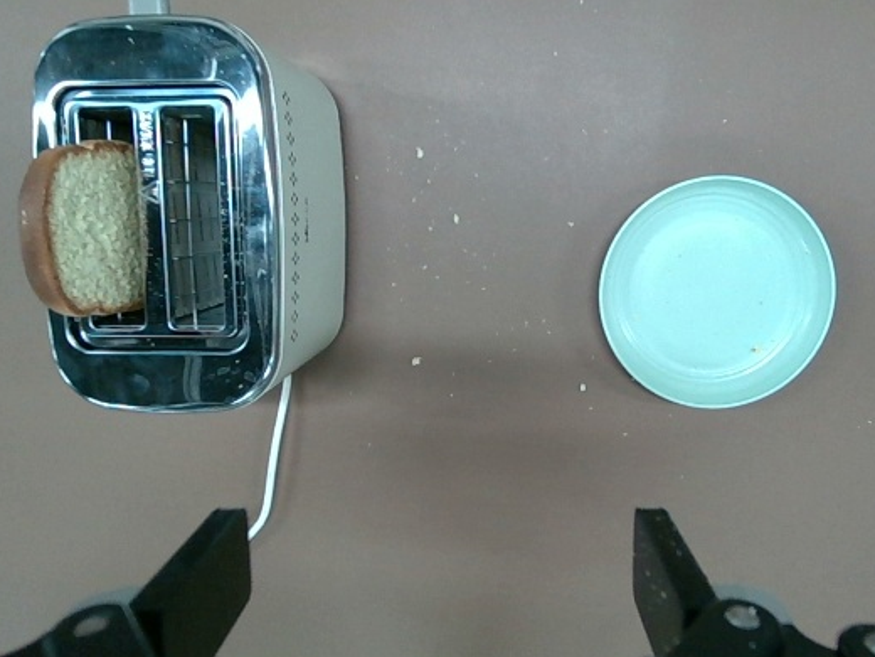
the bread slice observed depth - 15 in
the toaster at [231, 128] observed depth - 15 in
the toaster left-right relation to gripper - left
alignment offset from the gripper's centerline to the bread slice - left 9 in / up 3 in
